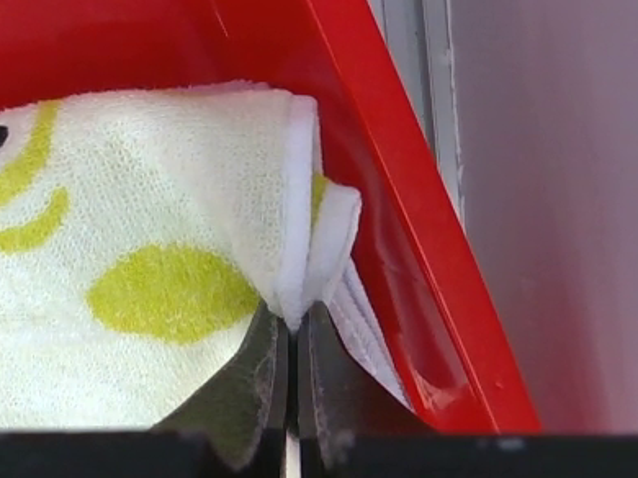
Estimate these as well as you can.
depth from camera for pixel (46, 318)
Approx. 15.5 centimetres
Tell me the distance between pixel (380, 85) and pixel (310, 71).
Approx. 2.0 centimetres
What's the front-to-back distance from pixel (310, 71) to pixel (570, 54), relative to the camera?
Approx. 2.9 centimetres
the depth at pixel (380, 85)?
Approx. 13.9 centimetres
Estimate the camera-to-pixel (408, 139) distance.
Approx. 14.3 centimetres
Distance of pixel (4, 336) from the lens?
Approx. 15.6 centimetres
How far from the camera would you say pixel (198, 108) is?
Approx. 14.5 centimetres
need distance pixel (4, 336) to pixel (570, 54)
Approx. 16.8 centimetres
